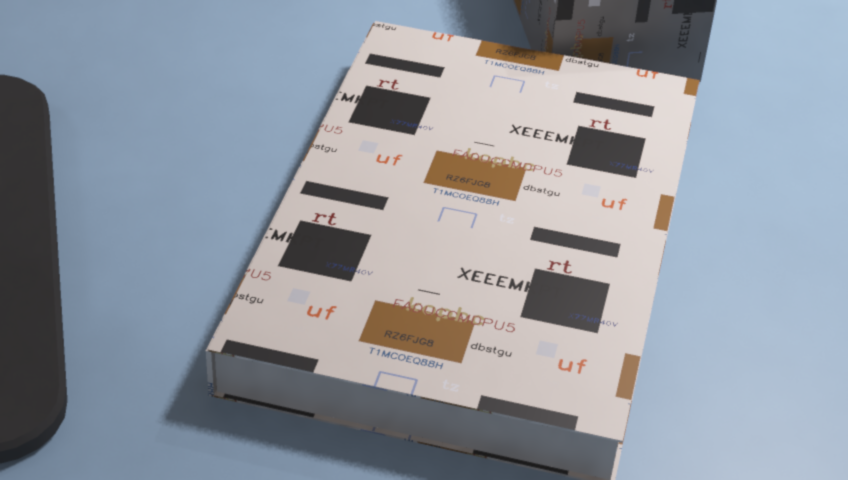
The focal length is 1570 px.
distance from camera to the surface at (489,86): 26.4 inches
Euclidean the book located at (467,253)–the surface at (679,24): 6.9 inches
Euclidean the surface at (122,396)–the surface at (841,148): 13.1 inches
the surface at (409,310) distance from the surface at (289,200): 3.0 inches
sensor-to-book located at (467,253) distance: 23.2 inches
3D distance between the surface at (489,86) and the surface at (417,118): 1.5 inches
